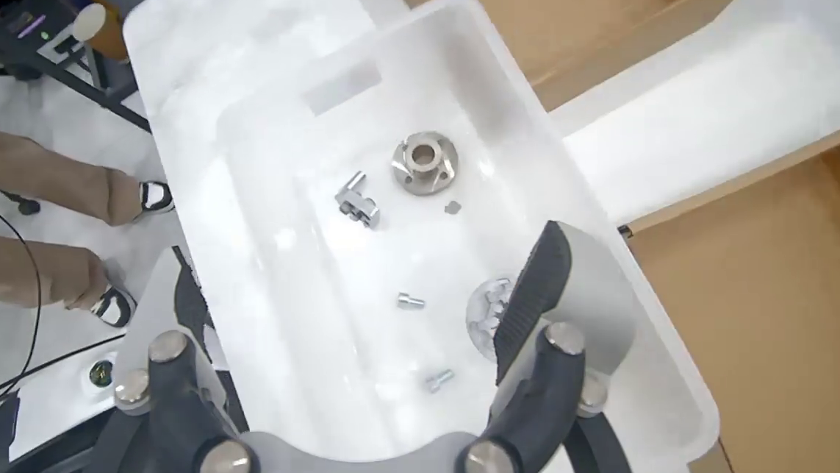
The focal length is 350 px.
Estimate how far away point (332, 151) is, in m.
0.334
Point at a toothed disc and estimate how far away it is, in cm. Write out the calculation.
Position in the image: (482, 315)
Edge pixels: (477, 350), (494, 279)
Apparent span = √((494 − 477)² + (350 − 279)²) = 73 px
Physical span ≈ 5.7 cm
Depth = focal length × physical span ÷ apparent span = 350 × 5.7 ÷ 73 = 27.3 cm
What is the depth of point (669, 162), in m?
0.273
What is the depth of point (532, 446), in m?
0.062
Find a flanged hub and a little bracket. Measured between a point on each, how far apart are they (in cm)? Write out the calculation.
Flanged hub: pixel (419, 165), depth ≈ 30.1 cm
Little bracket: pixel (359, 201), depth ≈ 31.1 cm
Gap across the image ≈ 6.0 cm
Depth gap = 31.1 − 30.1 = 1.0 cm
Straight-line distance = √(gap across the image² + depth gap²) = √(6.0² + 1.0²) = 6.1 cm
